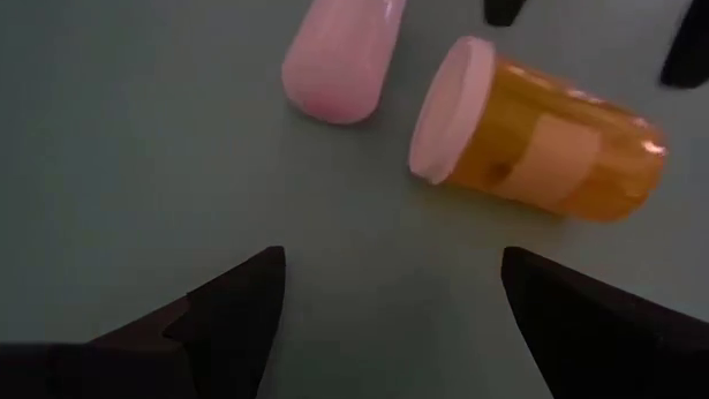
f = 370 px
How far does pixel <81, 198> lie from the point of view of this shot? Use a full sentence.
The image puts pixel <81, 198> at a depth of 0.113 m.

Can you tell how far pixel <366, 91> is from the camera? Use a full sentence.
Relative to the camera, pixel <366, 91> sits at a depth of 0.118 m.

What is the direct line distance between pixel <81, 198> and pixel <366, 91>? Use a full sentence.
A string stretched from pixel <81, 198> to pixel <366, 91> would measure 0.093 m.

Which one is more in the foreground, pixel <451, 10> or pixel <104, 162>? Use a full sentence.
Weighing pixel <451, 10> against pixel <104, 162> for camera distance, the nearer is pixel <104, 162>.

